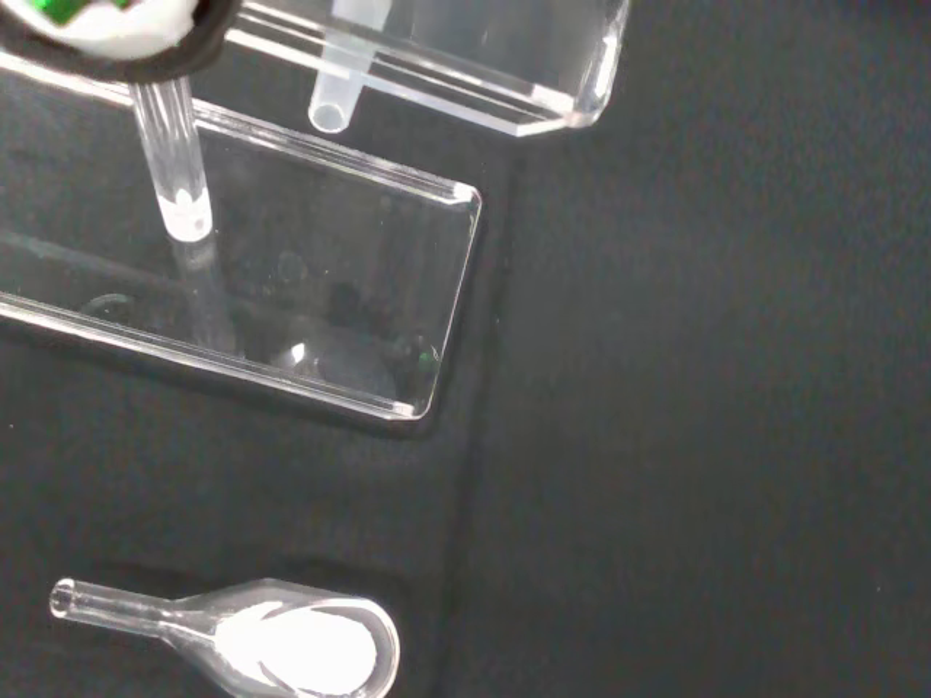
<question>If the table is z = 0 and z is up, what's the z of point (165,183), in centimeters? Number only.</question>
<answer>5.0</answer>
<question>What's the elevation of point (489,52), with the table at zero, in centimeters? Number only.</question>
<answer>18.3</answer>
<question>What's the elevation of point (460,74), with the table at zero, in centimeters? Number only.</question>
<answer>18.2</answer>
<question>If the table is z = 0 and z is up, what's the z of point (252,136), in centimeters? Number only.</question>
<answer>0.0</answer>
